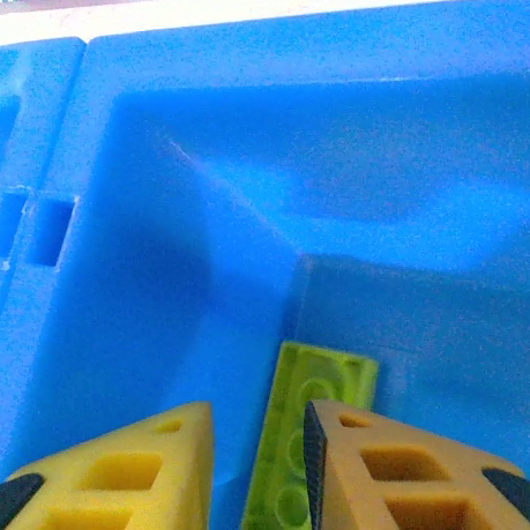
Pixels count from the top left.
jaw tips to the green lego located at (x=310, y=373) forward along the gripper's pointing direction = 1.8 inches
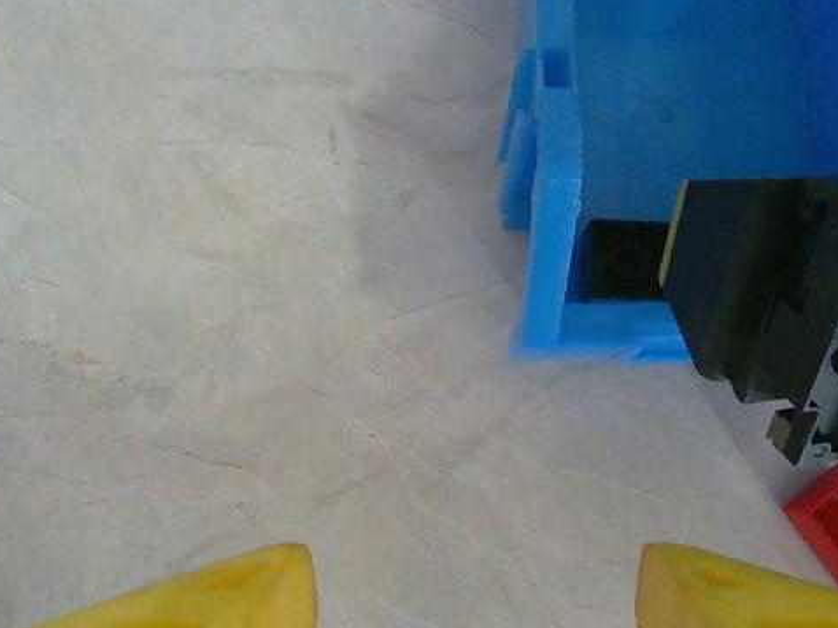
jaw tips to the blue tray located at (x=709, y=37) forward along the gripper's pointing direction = 10.6 inches
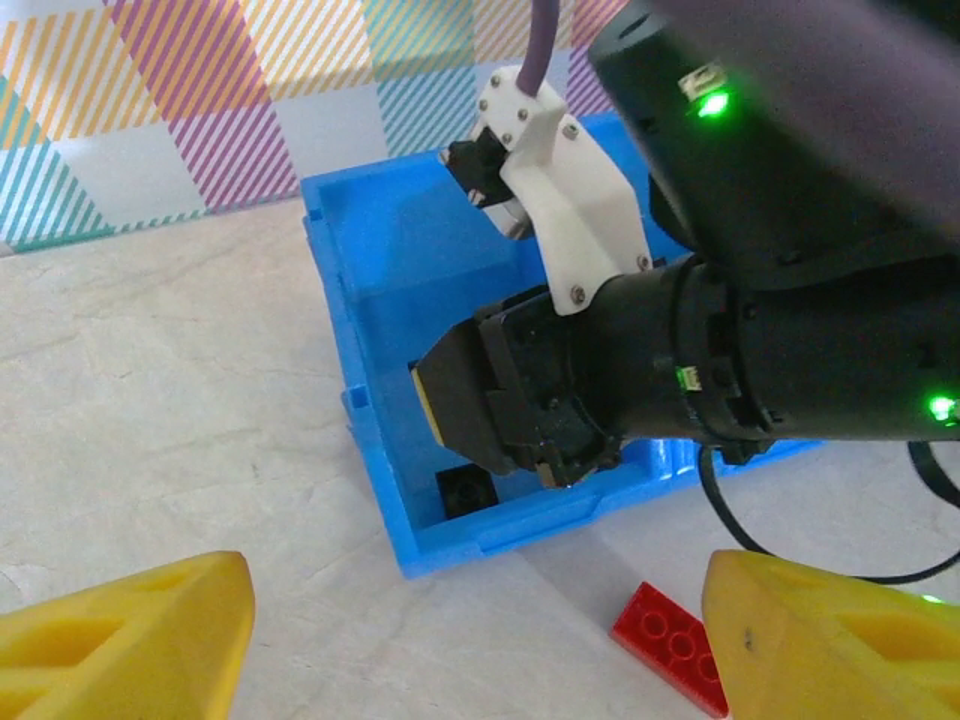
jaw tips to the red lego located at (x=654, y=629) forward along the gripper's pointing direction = 5.7 inches
